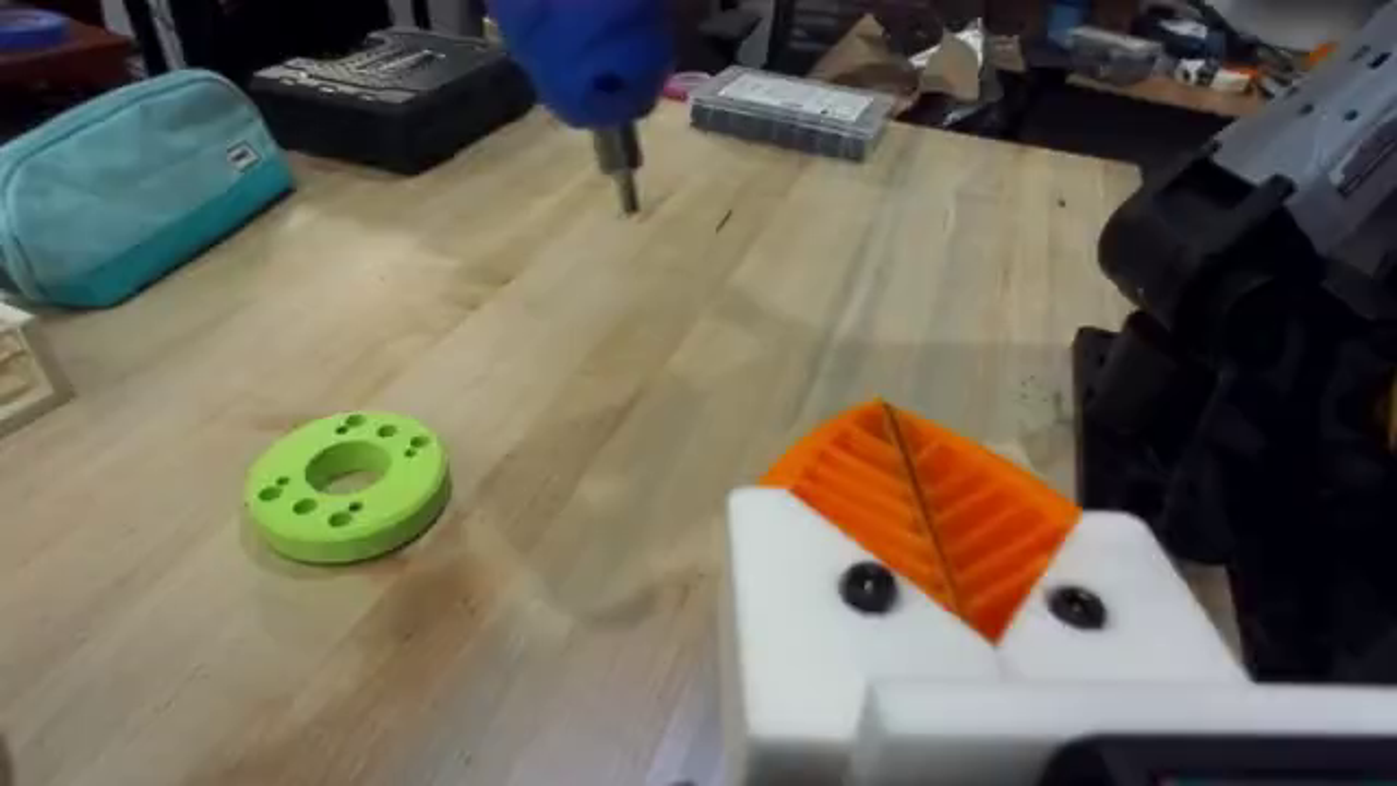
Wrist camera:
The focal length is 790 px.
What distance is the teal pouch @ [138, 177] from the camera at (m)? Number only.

0.519

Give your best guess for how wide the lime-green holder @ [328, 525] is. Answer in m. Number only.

0.089

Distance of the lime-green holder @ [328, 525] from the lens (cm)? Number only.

34.8

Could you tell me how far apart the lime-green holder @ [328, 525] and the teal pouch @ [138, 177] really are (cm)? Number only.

33.1

